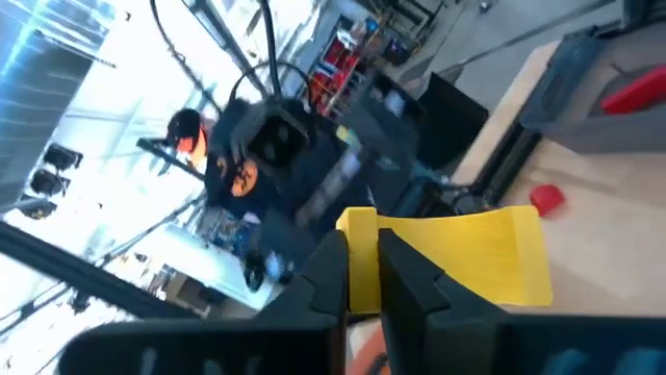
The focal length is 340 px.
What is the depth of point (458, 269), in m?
0.115
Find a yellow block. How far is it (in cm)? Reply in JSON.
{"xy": [486, 246], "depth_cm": 11.7}
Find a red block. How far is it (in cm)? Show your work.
Position in the image: (546, 197)
Opposite edges: (539, 186), (554, 209)
Apparent size = sqrt((554 - 539)^2 + (209 - 186)^2) = 27 px
Actual size: about 3.4 cm
Distance = focal length * actual size / apparent size = 340 * 3.4 / 27 = 42.8 cm
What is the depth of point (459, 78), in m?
3.473
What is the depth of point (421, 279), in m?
0.069
